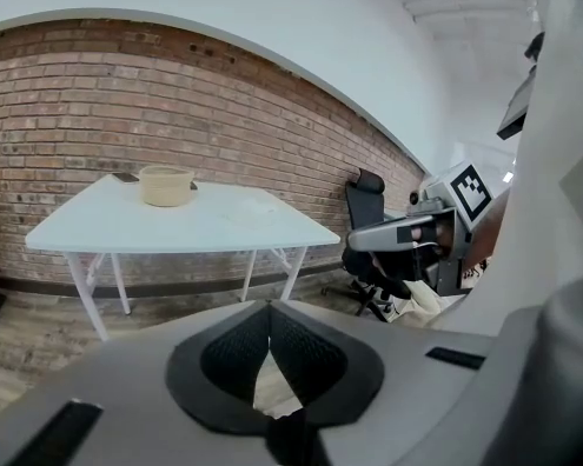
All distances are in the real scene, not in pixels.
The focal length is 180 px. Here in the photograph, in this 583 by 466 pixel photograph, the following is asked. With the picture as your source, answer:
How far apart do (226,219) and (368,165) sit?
150.1 centimetres

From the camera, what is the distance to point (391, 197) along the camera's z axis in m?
2.095

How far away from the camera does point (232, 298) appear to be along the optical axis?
1181 millimetres

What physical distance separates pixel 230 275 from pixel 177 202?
852 millimetres

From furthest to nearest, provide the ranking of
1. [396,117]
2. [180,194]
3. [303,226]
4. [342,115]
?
[396,117] → [342,115] → [303,226] → [180,194]

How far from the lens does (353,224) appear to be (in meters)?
1.267

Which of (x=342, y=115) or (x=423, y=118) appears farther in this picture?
(x=423, y=118)

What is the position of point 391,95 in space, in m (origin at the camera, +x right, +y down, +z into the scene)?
(0.860, -1.098, 1.132)

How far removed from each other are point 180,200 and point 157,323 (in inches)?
31.64

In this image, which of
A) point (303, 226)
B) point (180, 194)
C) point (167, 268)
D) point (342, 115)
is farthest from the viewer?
point (342, 115)

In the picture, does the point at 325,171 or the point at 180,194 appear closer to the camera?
the point at 180,194

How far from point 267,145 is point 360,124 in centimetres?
88.4

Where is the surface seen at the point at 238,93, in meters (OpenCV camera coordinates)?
(-0.247, -0.683, 0.690)

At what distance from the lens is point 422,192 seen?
0.220 metres

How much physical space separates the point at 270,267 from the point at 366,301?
0.795 metres

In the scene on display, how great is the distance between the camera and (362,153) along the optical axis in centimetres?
141.4

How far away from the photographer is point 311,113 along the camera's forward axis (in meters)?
0.971

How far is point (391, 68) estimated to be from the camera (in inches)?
39.62

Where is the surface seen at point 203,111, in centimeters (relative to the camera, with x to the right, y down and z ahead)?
(-39.8, -55.9, 64.1)

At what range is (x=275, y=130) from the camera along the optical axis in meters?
0.890

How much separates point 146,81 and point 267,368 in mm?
1491

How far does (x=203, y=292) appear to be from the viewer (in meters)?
1.103

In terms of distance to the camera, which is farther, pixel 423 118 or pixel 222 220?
pixel 423 118
